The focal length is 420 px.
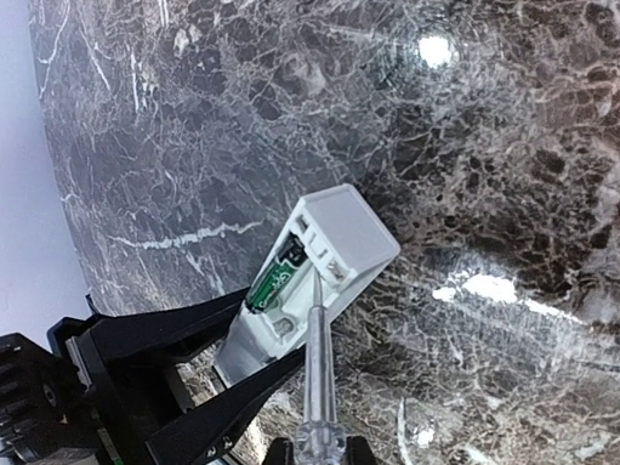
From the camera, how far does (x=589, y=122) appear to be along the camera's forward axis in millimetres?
77

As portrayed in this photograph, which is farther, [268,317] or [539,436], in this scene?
[268,317]

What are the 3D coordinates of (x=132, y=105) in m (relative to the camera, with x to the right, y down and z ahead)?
(-0.117, -0.084, 0.249)

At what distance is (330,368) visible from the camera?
10.5 centimetres

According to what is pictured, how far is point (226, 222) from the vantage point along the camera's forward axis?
0.205 metres

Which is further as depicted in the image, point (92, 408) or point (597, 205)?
point (92, 408)

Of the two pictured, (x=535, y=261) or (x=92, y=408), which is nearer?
(x=535, y=261)

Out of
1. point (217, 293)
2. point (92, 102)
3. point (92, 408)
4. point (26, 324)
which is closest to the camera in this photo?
point (92, 408)

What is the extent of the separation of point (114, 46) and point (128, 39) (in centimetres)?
2.7

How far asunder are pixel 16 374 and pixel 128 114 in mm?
216

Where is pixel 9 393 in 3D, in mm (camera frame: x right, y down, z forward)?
(-76, 40, 81)

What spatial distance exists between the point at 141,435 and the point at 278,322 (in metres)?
0.075

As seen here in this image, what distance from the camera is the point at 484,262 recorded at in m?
0.110

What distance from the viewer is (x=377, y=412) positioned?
16.8 centimetres

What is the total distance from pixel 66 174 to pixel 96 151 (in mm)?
187

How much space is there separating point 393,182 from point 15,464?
140 mm

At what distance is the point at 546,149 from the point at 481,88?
23mm

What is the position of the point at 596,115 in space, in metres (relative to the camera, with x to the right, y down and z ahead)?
(0.064, -0.027, 0.076)

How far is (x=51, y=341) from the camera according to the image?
6.49 inches

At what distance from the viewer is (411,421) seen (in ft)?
0.504

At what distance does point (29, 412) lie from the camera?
3.22 inches

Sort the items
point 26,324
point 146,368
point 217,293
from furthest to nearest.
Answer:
point 26,324
point 217,293
point 146,368

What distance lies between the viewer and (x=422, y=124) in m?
0.110
